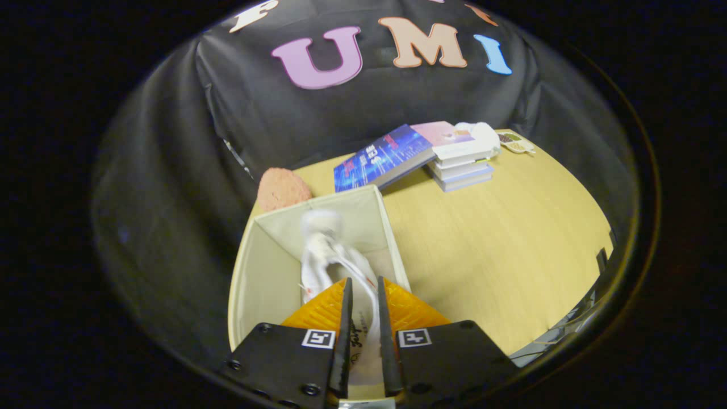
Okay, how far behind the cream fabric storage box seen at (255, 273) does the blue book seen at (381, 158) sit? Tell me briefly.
8.8 inches.
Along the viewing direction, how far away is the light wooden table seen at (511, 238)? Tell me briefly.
11.9 inches from the camera.
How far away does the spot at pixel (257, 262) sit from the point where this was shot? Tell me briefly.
Close to 8.6 inches.
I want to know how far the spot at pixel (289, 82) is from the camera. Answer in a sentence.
The spot at pixel (289, 82) sits about 17.9 inches away.
